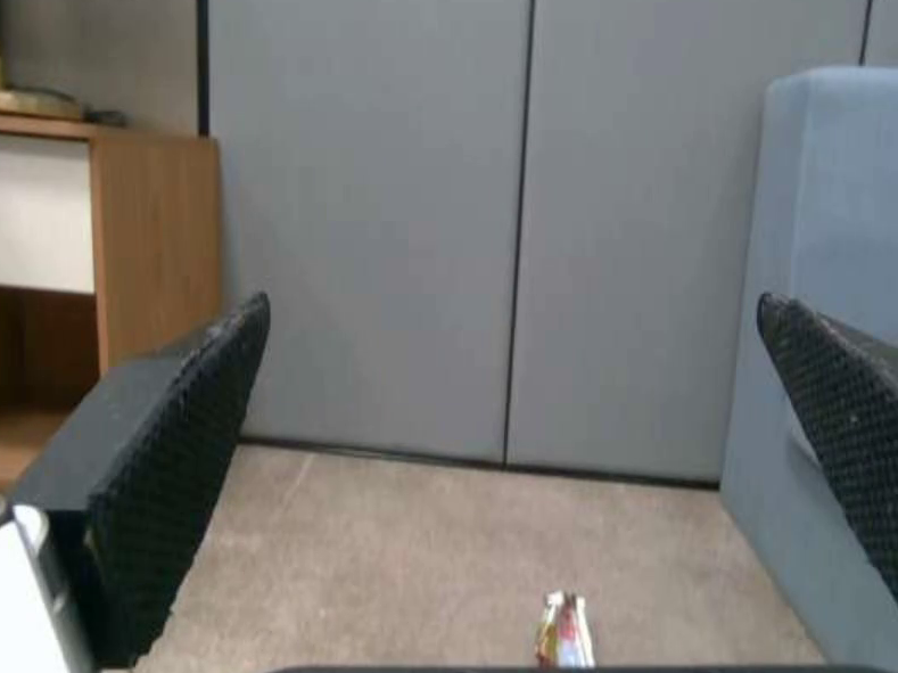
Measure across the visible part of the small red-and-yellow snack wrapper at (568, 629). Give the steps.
Physical size ≈ 5.8 cm
Opposite edges: (540, 629), (588, 629)
Apparent size = 588 − 540 = 48 px
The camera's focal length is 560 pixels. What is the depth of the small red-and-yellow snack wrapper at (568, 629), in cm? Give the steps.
Distance from the camera = focal length × physical size ÷ apparent size = 560 × 5.8 ÷ 48 = 67.7 cm
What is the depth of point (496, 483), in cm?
105.6
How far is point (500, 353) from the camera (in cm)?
106.7
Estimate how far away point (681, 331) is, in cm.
102.8
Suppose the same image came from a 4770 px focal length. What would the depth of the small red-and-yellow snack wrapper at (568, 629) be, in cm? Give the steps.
Distance from the camera = focal length × physical size ÷ apparent size = 4770 × 5.8 ÷ 48 = 576.4 cm
